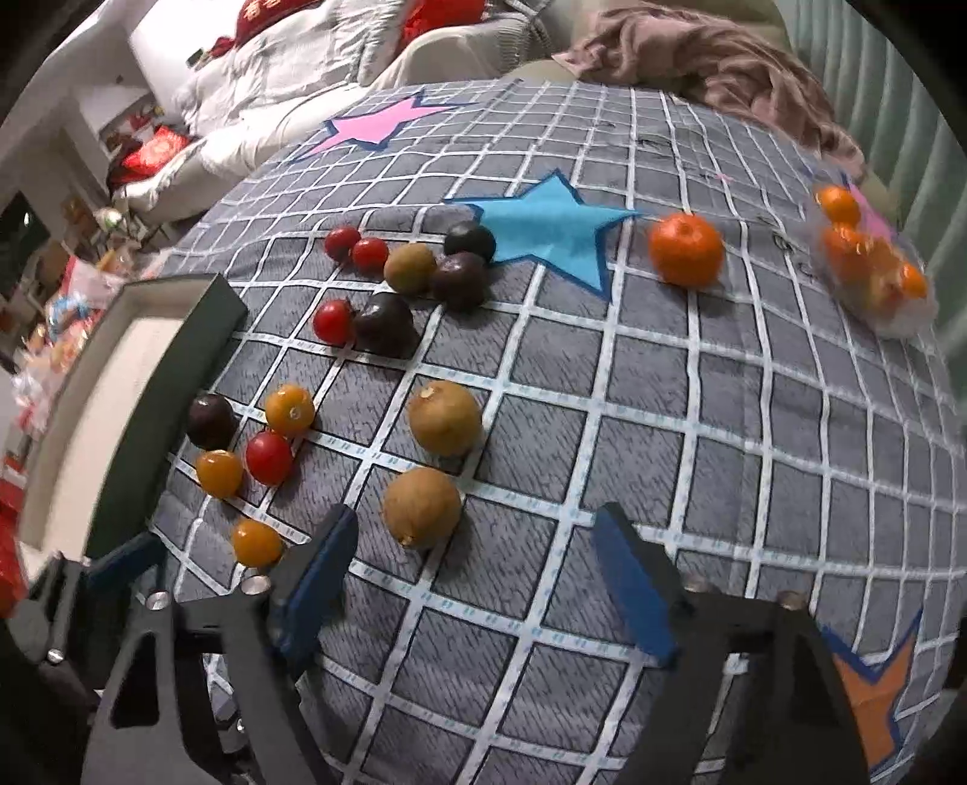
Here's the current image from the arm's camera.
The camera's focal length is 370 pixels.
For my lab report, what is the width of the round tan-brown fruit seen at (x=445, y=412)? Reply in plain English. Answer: Maybe 2.4 cm.
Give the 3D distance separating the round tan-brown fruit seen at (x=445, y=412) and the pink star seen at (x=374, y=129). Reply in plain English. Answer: That's roughly 40.1 cm.
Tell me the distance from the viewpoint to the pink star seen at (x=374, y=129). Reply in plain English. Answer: The depth is 32.7 cm.
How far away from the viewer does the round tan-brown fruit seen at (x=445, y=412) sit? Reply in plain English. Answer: 12.3 cm.
